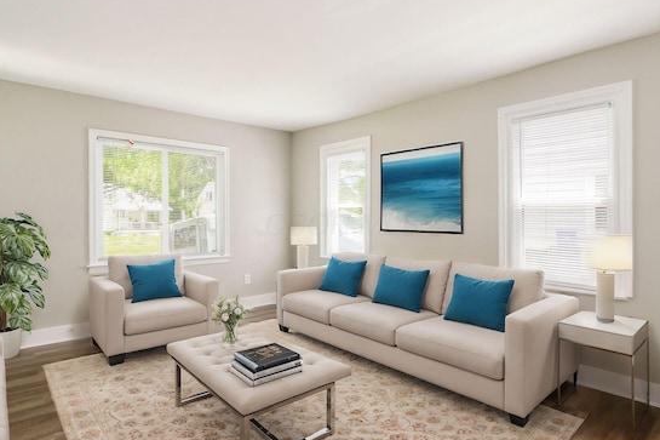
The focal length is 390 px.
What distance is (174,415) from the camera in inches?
101

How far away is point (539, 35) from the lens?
275 centimetres

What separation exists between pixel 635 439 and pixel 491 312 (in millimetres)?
1056

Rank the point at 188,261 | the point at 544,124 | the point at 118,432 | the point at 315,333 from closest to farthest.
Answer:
the point at 118,432, the point at 544,124, the point at 315,333, the point at 188,261

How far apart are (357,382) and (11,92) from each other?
4198mm

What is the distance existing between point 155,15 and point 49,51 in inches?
48.0

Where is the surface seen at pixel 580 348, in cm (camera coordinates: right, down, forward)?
(194, 99, 297)

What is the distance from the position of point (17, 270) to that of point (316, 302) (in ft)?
8.64

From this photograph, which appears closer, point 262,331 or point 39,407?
point 39,407

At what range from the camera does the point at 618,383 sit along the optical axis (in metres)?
2.79

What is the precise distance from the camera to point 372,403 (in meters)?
2.69

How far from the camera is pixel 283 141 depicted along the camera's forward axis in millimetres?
5977

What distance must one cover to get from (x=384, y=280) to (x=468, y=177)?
1.29m

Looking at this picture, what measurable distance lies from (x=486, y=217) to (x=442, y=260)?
0.62 metres

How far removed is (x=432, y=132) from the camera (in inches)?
162

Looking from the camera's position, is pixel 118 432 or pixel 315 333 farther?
pixel 315 333

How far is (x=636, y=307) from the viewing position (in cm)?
275

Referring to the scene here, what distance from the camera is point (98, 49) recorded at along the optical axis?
3097 millimetres

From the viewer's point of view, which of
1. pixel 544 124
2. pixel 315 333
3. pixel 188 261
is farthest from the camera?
pixel 188 261

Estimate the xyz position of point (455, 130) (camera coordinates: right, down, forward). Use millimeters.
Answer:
(1262, -894, 3894)

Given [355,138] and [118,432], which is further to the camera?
[355,138]

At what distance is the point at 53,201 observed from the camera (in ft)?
13.4

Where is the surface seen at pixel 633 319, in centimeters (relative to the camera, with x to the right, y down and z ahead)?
(213, 69, 267)
